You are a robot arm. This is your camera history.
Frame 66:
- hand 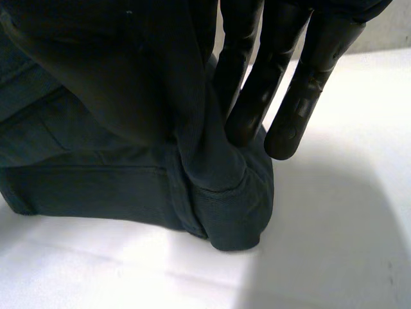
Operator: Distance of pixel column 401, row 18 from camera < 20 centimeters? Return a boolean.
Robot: false
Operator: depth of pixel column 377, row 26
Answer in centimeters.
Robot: 47.4
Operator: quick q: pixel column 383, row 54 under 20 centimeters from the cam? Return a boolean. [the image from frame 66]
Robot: false
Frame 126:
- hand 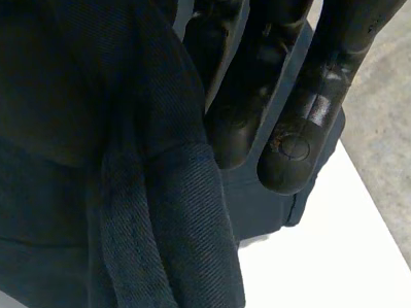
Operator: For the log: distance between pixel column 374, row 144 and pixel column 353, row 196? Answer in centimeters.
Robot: 10.5
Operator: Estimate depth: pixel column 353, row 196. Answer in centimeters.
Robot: 65.2
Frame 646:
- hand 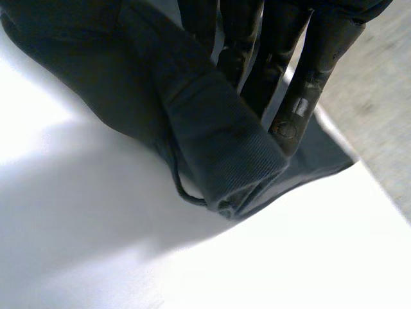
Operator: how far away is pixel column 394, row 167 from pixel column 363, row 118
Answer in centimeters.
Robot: 11.6
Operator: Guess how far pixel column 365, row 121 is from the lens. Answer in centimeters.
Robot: 53.2
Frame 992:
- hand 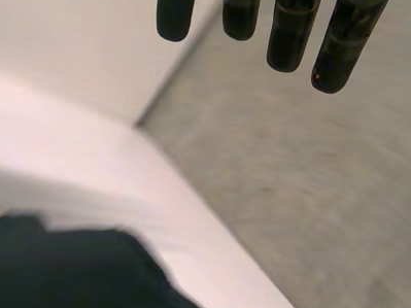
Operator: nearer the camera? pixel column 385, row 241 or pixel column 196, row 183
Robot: pixel column 385, row 241
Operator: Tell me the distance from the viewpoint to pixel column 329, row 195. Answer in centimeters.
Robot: 64.7
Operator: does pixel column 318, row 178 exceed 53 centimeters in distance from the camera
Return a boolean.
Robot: true
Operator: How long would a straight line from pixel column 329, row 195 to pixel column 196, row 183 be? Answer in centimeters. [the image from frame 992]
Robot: 26.2
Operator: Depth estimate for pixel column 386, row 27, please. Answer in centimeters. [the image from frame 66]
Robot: 47.0
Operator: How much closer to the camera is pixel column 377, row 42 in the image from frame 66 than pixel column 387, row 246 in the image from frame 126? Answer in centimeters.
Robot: 15.7
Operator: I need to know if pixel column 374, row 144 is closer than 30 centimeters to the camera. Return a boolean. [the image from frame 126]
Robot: false
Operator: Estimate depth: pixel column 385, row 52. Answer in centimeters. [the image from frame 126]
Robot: 69.1
